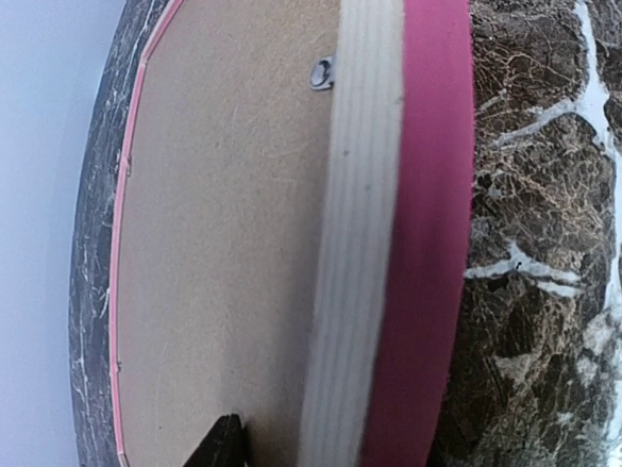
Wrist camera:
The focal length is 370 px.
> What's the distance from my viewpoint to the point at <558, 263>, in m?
~0.111 m
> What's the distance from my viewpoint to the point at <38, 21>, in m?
~0.386 m
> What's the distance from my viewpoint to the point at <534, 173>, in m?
~0.118 m
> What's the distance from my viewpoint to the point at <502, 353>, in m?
~0.121 m
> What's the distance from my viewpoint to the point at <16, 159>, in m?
~0.415 m
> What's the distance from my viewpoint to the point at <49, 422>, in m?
~0.491 m
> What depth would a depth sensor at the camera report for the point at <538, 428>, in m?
~0.107 m
